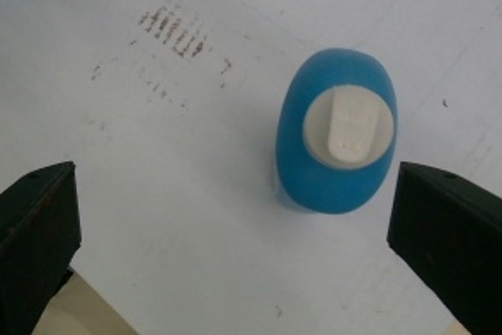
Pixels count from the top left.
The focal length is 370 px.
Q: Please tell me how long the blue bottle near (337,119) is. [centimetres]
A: About 7.6 cm.
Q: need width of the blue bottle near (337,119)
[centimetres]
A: About 5.0 cm.
